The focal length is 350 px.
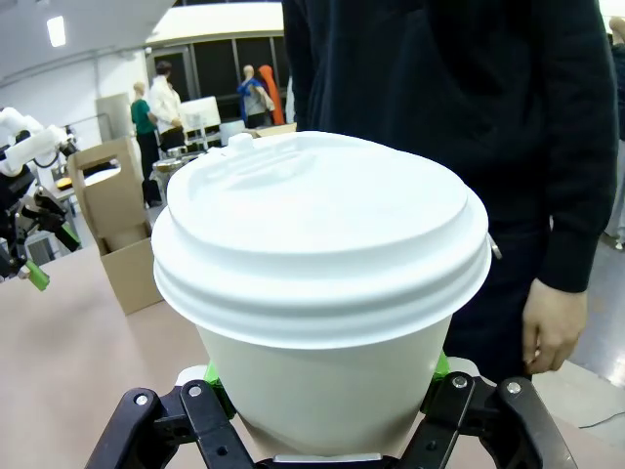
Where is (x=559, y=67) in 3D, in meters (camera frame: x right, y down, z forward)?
(0.218, -0.155, 0.233)

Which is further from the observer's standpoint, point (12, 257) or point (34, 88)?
point (34, 88)

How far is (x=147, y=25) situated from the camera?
426.5cm

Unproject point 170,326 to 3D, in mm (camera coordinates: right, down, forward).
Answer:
(-173, 102, 403)

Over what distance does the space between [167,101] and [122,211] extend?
152.05 inches

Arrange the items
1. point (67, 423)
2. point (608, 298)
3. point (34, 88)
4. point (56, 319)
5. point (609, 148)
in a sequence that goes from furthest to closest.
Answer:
1. point (34, 88)
2. point (608, 298)
3. point (56, 319)
4. point (67, 423)
5. point (609, 148)

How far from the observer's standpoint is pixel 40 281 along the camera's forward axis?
0.329 metres

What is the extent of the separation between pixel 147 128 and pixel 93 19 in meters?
1.691

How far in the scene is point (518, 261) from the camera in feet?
1.049

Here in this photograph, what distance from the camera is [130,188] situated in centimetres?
48.1

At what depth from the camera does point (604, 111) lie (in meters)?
0.217

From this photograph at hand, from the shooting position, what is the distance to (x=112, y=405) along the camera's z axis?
0.284m

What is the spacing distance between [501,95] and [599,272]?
92.89 inches

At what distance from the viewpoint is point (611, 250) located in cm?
202.4

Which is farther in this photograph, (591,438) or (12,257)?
(12,257)

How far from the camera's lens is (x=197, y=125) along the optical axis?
472.3cm

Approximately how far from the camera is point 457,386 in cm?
9.2

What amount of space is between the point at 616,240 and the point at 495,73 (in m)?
2.897

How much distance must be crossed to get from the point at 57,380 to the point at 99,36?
5.584 m

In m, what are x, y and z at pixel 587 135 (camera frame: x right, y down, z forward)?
(0.239, -0.093, 0.233)

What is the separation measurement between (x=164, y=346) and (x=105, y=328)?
0.114 m

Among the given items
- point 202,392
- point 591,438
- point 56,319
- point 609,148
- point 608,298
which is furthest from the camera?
point 608,298

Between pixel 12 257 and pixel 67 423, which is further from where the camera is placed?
pixel 12 257
